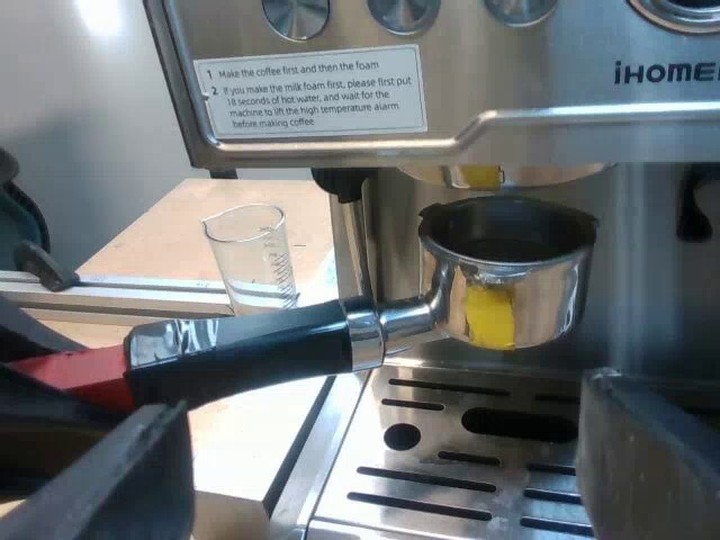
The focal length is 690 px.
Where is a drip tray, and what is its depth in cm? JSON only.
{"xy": [451, 455], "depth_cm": 33.4}
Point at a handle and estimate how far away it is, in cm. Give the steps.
Location: (198, 362)
Endpoints: (128, 370), (350, 343)
Size in pixels = √((350 - 128)² + (370 - 343)²) = 224 px
Actual size ≈ 7.1 cm
Depth = focal length · actual size / size in pixels = 690 · 7.1 / 224 = 21.9 cm
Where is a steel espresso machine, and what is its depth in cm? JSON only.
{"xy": [503, 149], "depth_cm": 19.9}
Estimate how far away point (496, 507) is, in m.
0.305
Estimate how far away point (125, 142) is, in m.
1.268
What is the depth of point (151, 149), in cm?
126.7
